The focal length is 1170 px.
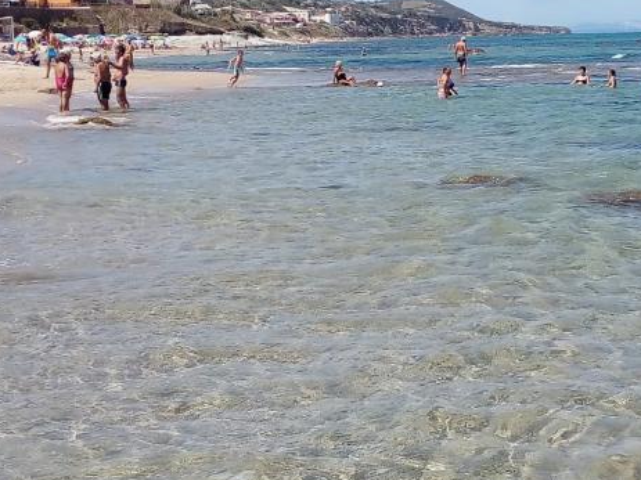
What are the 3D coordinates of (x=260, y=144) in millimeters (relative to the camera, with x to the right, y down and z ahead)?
(-1248, -2032, 25221)

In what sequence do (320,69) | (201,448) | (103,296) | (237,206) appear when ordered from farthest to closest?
1. (320,69)
2. (237,206)
3. (103,296)
4. (201,448)

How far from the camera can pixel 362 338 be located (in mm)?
8583

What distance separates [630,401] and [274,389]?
7.27ft

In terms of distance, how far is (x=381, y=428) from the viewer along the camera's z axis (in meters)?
6.60

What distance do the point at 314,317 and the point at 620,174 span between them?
10.7 meters

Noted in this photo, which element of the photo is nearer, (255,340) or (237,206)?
(255,340)

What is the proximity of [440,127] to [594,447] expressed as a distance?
23.5 meters

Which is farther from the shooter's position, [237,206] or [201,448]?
[237,206]

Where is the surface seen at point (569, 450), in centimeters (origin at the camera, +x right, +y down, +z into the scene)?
(135, 114, 621)

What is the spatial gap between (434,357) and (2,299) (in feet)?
13.3

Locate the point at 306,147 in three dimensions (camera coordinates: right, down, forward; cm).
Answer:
(-27, -192, 2452)

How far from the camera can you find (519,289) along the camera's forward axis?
10.2 metres

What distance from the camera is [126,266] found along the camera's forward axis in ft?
38.0

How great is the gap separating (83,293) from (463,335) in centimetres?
352

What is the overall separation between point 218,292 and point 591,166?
11267 mm

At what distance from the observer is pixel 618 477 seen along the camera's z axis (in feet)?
19.1

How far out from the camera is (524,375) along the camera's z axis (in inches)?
299

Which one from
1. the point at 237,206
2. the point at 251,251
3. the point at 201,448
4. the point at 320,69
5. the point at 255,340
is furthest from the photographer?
the point at 320,69

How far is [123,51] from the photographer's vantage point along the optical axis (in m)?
40.3

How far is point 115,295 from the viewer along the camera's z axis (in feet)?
33.5

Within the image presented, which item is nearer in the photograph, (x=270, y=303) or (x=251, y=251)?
(x=270, y=303)

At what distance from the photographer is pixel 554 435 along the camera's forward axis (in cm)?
645
